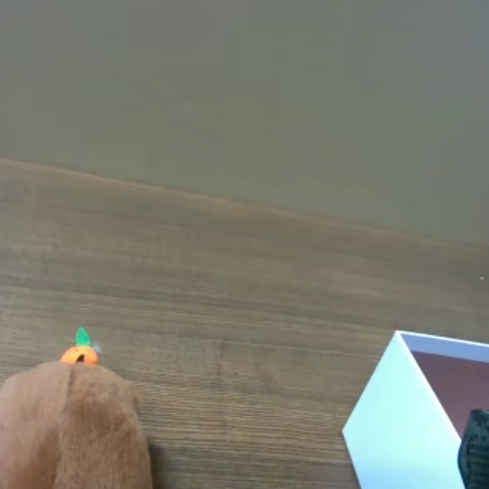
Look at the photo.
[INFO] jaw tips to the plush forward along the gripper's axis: 5 cm
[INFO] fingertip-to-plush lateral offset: left: 6 cm
